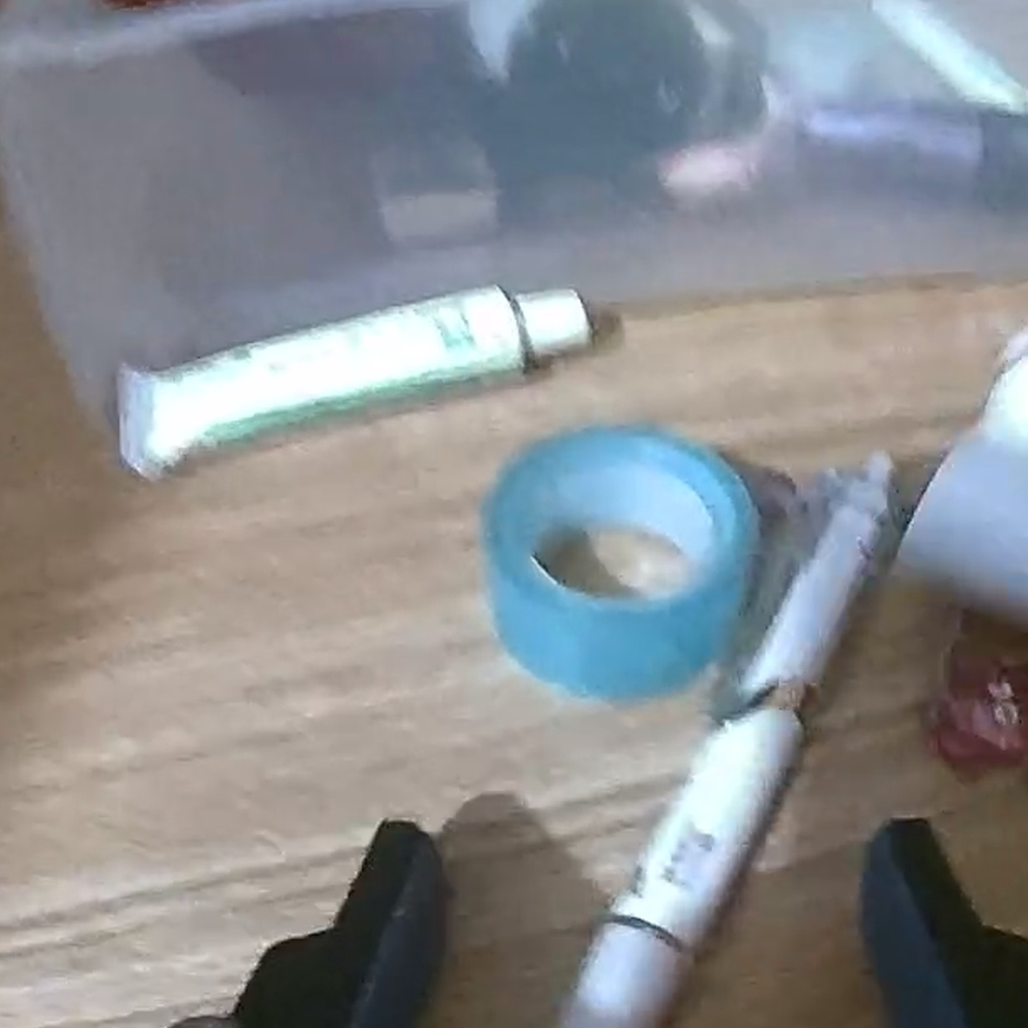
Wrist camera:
1. How distant is the white pen at (690, 869) from the blue tape roll at (653, 482)?
(A) 29 millimetres
(B) 87 millimetres
(C) 60 millimetres
(D) 42 millimetres
C
2. how wide would u say the blue tape roll at (653, 482) is
(A) 37 millimetres
(B) 59 millimetres
(C) 23 millimetres
A
3. The white pen at (690, 869) and the blue tape roll at (653, 482): which of them is farther from the lens?
(A) the blue tape roll
(B) the white pen
A
